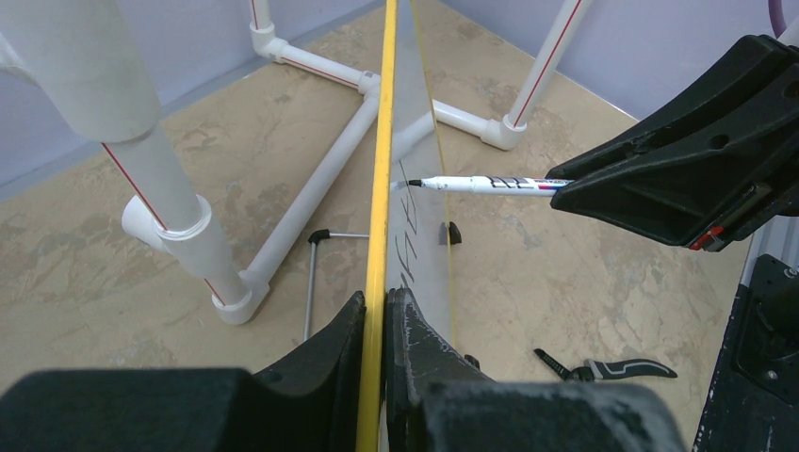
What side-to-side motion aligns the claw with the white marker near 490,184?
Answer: Right 54 mm.
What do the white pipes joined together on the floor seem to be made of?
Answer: White plastic, likely PVC
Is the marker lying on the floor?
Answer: No, it is held in the black gripper on the right.
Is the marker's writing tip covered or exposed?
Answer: Exposed
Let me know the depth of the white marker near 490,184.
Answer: About 221 mm.
